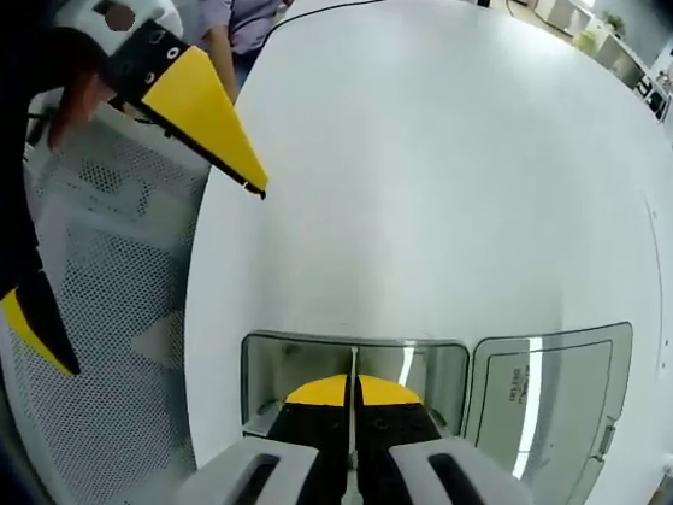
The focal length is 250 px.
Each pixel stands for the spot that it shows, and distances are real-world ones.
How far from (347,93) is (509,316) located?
0.243 metres

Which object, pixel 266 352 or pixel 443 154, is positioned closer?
pixel 266 352

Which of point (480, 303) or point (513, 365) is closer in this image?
point (513, 365)

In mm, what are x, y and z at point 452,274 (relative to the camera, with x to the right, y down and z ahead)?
(80, 15, 163)

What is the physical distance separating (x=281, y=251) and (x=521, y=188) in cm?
20.9

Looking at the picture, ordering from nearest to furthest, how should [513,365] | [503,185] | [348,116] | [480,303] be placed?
1. [513,365]
2. [480,303]
3. [503,185]
4. [348,116]

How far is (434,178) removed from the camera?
7.20 inches

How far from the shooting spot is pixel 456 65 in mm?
220

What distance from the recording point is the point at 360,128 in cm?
20.2

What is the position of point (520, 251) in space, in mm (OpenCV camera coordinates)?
(144, -3, 161)

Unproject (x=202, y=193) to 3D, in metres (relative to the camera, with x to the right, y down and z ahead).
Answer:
(-0.126, -0.057, 0.212)

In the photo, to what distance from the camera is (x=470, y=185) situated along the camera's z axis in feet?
0.586

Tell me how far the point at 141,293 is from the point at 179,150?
12.9 centimetres

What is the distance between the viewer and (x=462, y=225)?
0.562ft

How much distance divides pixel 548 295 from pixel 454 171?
12.8 cm

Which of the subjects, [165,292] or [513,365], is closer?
[513,365]

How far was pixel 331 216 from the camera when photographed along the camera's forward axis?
7.22 inches

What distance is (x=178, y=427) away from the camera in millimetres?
165

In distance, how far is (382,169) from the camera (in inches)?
7.45

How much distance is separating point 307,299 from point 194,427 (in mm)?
154

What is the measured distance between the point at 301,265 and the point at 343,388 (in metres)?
0.101

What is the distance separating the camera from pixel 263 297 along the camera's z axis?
0.174 metres

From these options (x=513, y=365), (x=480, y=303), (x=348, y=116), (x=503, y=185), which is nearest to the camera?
(x=513, y=365)
